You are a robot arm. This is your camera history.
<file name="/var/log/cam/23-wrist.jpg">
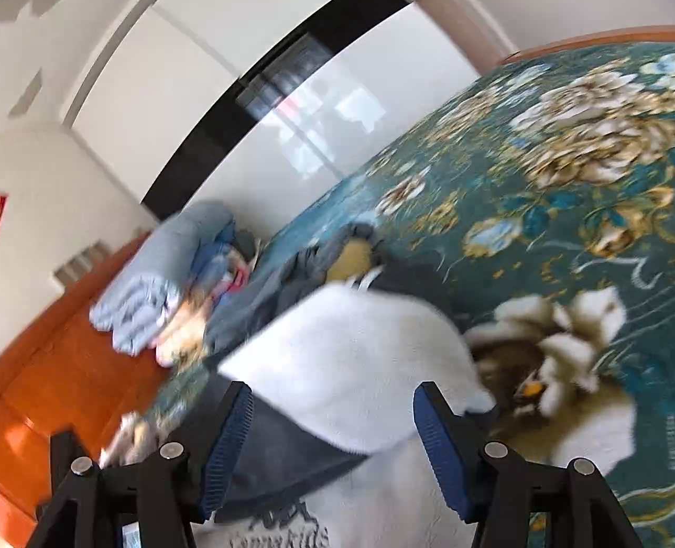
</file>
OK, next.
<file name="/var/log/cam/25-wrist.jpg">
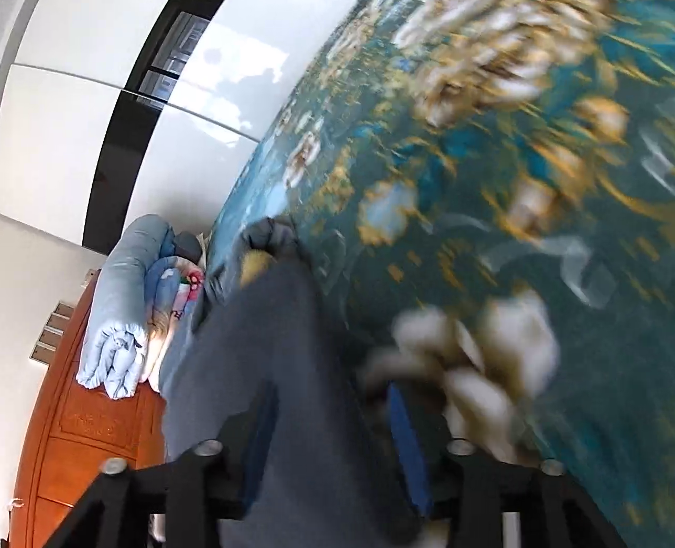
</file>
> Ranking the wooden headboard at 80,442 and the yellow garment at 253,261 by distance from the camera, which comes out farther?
the wooden headboard
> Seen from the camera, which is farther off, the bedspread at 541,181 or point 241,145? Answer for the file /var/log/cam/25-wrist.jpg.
point 241,145
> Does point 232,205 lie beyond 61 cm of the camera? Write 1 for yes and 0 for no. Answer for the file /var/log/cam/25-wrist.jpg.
1
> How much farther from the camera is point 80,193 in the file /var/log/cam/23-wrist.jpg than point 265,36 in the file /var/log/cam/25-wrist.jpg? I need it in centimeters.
22.3 cm
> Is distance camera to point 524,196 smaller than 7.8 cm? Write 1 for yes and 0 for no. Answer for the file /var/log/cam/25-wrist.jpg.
0
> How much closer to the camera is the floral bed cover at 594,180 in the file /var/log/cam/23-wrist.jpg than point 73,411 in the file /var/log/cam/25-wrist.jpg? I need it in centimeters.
62.7 cm
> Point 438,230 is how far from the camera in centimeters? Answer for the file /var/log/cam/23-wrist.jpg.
42.9 cm
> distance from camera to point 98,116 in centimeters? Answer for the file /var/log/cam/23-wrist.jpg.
160.2 cm
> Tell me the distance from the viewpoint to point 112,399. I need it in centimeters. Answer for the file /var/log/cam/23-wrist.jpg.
91.7 cm
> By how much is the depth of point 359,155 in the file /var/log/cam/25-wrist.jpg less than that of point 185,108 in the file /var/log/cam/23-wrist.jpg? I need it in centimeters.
124.6 cm
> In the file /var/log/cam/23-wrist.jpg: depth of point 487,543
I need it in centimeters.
4.1 cm
